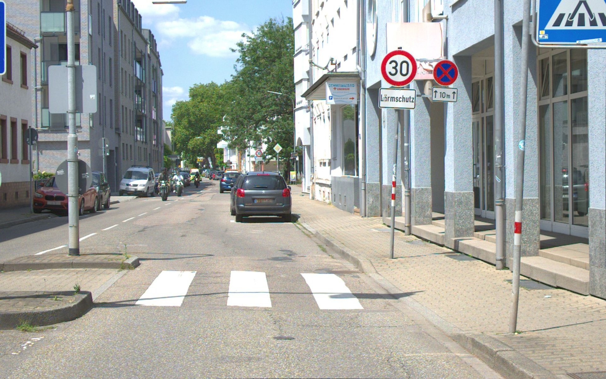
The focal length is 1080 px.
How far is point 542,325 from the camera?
10356 mm

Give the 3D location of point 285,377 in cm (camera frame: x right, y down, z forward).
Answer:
(-12, 143, 813)

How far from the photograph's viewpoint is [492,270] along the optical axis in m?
15.5

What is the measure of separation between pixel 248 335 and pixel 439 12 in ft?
34.2

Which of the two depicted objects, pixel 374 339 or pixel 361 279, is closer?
pixel 374 339

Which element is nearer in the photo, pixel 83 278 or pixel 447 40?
pixel 83 278

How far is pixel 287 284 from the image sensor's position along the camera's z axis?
14.6m

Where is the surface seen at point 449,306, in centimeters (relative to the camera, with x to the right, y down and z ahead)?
(170, 136, 1232)

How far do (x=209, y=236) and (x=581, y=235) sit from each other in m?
9.97

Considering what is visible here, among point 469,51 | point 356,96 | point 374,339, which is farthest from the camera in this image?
point 356,96

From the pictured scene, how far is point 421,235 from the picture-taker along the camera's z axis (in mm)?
23003

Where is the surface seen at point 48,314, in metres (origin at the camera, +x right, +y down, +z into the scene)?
(-2.45, 1.23, 10.46)

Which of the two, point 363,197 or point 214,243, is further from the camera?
point 363,197

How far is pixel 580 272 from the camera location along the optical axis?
42.7 feet

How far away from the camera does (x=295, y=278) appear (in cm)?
1544

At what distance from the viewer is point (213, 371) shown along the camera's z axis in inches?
323

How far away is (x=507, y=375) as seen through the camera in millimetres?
8236

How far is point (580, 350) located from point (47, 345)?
4.49m

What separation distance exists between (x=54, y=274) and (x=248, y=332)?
19.3 feet

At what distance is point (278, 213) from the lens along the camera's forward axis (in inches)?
1279

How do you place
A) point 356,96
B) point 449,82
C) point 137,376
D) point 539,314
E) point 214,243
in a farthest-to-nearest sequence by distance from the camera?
1. point 356,96
2. point 214,243
3. point 449,82
4. point 539,314
5. point 137,376

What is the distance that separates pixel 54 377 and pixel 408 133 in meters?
19.6

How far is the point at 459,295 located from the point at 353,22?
932 inches
